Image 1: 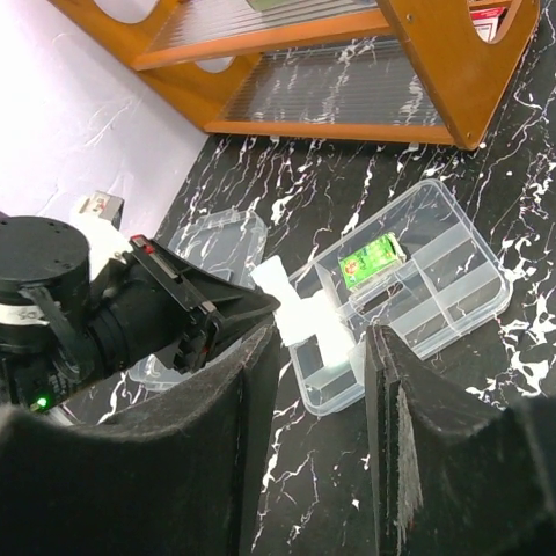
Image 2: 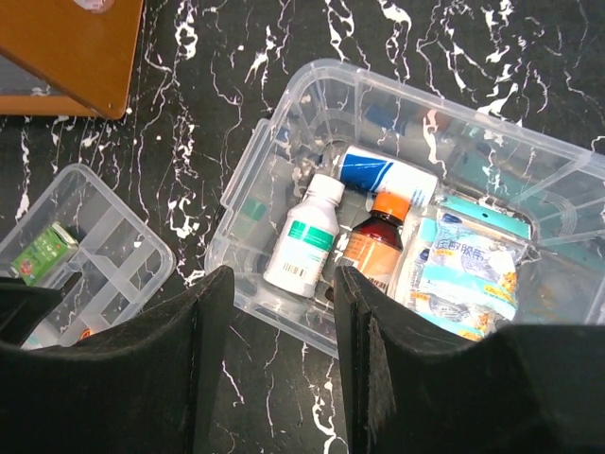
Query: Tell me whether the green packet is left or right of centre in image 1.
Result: right
